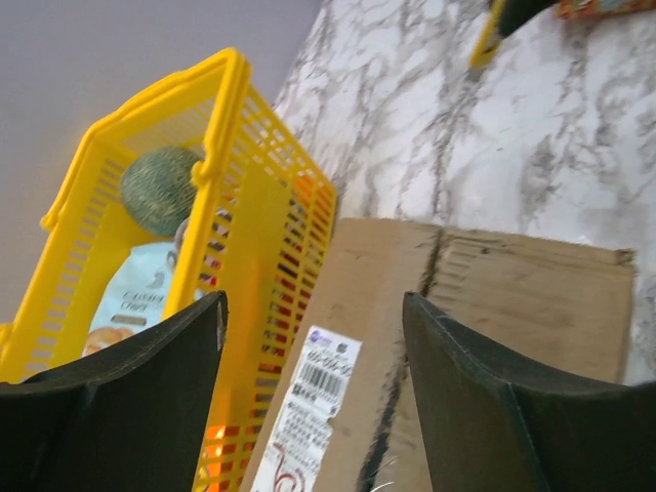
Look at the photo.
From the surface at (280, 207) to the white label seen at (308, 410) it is 0.25 m.
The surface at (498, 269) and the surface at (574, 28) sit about 0.41 m from each other.
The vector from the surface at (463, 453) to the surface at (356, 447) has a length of 0.16 m.
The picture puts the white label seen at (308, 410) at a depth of 0.25 m.
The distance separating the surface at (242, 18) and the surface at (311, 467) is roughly 0.71 m.
